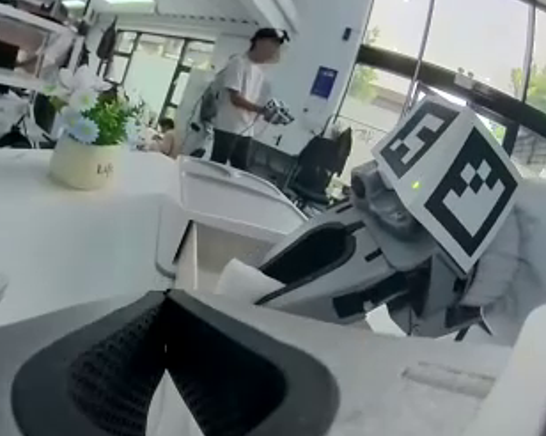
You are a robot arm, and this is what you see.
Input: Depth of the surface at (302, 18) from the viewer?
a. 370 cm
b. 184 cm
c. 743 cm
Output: a
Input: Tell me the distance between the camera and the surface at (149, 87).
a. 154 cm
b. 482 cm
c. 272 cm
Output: b
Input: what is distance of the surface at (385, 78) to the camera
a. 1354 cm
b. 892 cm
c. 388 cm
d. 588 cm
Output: c
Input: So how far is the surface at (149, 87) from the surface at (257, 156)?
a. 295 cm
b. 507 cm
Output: a
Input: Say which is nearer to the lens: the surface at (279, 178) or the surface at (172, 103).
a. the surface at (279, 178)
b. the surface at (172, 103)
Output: a
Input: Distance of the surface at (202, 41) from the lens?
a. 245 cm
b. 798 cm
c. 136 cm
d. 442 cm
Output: d
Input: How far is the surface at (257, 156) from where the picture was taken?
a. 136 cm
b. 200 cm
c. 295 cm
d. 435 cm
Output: d
